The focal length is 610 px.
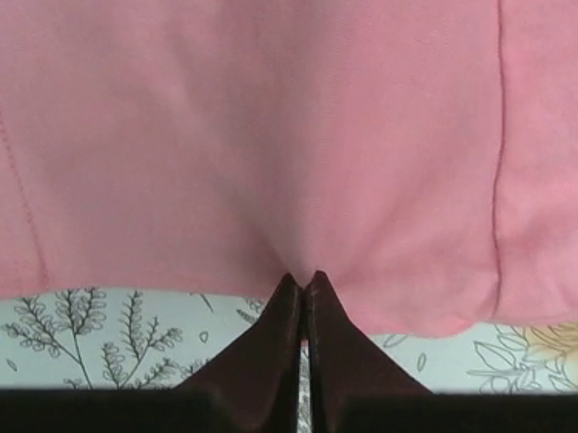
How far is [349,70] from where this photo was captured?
0.424 ft

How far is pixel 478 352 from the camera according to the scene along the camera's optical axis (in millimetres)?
186

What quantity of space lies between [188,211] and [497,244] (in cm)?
7.9

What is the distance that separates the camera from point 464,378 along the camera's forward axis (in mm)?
192

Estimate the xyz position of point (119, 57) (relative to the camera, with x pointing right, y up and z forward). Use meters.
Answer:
(-0.037, 0.035, 0.133)

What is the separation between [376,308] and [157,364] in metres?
0.072

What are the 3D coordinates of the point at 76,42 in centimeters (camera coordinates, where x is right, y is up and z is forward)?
(-4.6, 3.8, 13.2)

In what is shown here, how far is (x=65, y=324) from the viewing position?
179mm

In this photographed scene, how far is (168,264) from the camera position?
16.1 centimetres

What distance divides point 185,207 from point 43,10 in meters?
0.054

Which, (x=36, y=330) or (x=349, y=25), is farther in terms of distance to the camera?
(x=36, y=330)

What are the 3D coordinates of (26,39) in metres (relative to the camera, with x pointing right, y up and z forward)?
(-0.057, 0.039, 0.133)

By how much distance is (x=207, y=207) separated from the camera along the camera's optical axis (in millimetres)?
151

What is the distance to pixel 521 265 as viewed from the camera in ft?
0.510

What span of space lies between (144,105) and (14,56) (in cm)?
3.0

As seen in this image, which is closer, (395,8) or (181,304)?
(395,8)

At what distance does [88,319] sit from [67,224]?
0.118 feet

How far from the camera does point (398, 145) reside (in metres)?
0.139

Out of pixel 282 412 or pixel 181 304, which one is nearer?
pixel 282 412

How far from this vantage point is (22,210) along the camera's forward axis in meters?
0.153

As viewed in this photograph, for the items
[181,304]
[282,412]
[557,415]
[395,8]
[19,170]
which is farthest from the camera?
[181,304]

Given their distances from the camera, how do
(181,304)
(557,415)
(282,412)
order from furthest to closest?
(181,304) > (282,412) > (557,415)

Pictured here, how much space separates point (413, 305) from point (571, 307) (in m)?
0.044
